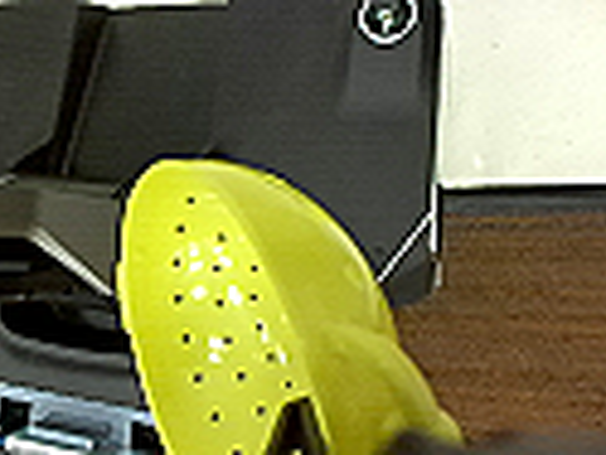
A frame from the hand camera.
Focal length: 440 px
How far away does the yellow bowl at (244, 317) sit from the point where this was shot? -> Its depth is about 8.0 inches.
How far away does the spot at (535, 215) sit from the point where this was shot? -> Its depth is about 27.3 inches.
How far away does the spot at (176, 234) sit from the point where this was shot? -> Its depth is about 8.1 inches.
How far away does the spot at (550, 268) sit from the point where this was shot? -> Its depth is about 28.6 inches.
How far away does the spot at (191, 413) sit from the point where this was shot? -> Its depth is about 7.9 inches.
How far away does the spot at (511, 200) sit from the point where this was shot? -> Its depth is about 26.0 inches.
